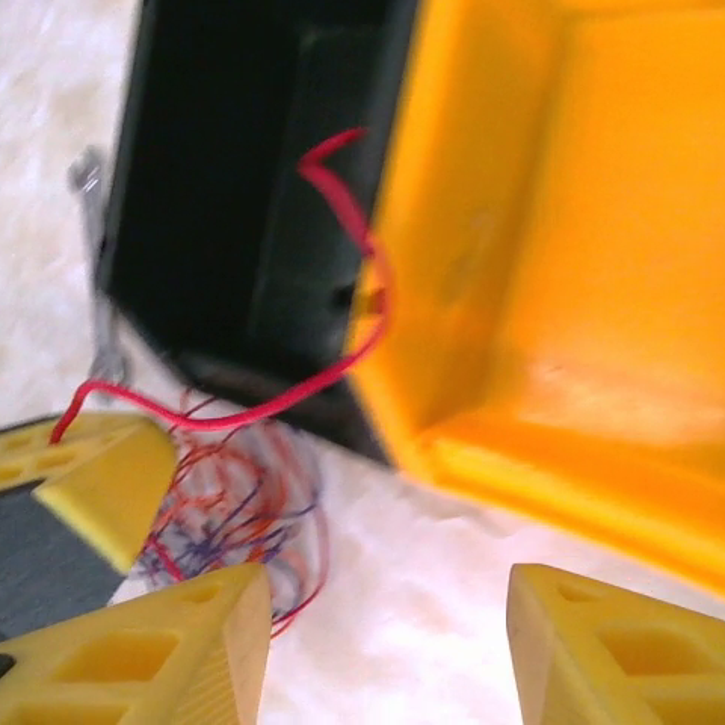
Query: quick one: does the small wrench at (111, 366) move right or left to get to the yellow bin at (621, 215)?
Result: Right
Query: As seen in the frame, should the yellow bin at (621, 215) be carried up or down to reach the small wrench at (111, 366)?
Result: Down
Query: If the robot picked up the yellow bin at (621, 215) and carried it to the small wrench at (111, 366), would that object end up farther from the camera or closer to it than where it started?
Result: Farther
